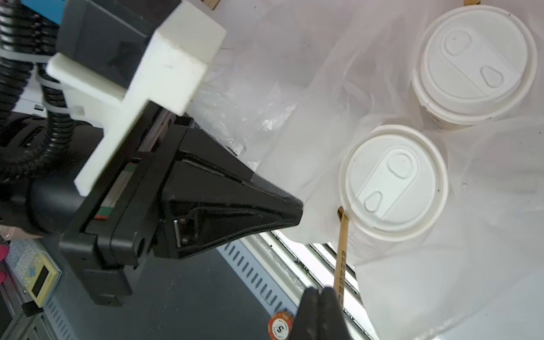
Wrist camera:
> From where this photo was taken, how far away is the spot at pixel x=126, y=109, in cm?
Approximately 11.5 centimetres.
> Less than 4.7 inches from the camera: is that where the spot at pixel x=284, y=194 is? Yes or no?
No.
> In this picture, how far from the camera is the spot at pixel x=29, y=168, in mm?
Approximately 147 millimetres.
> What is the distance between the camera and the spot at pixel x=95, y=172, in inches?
Approximately 5.4 inches.
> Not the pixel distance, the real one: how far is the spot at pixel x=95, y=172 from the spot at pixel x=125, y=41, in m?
Approximately 0.061 metres.
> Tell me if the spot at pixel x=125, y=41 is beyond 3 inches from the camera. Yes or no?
Yes.
